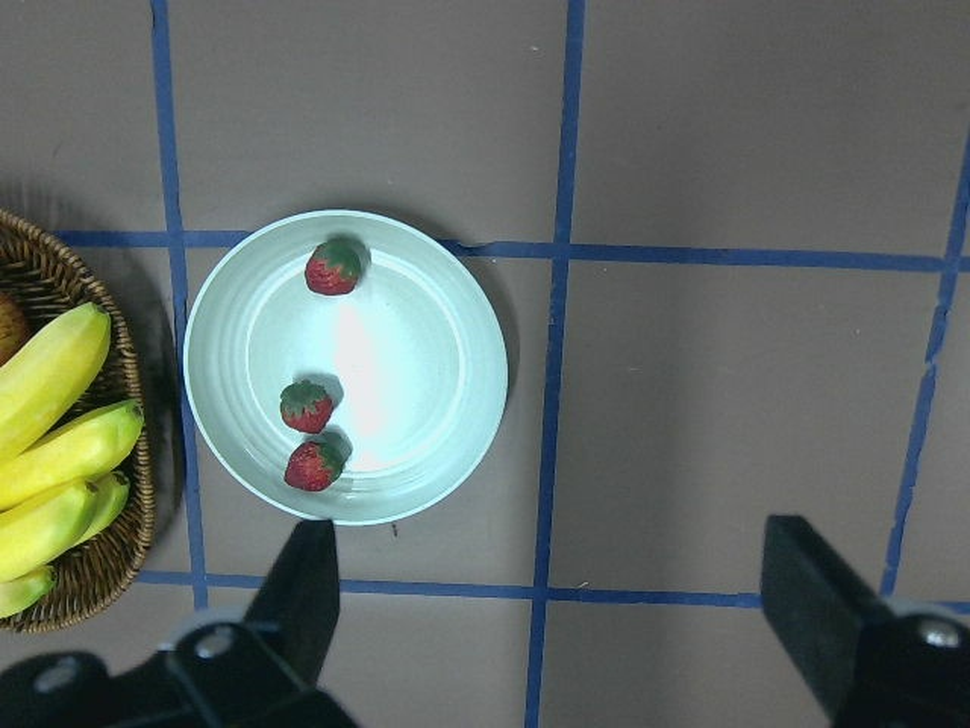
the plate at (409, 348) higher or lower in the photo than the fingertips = higher
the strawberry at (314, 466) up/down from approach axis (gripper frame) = 8.2 centimeters down
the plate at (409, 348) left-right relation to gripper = left
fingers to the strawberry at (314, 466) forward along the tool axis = 26.4 centimeters
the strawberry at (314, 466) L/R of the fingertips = left
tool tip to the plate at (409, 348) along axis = 28.7 centimeters
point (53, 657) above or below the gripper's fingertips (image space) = below
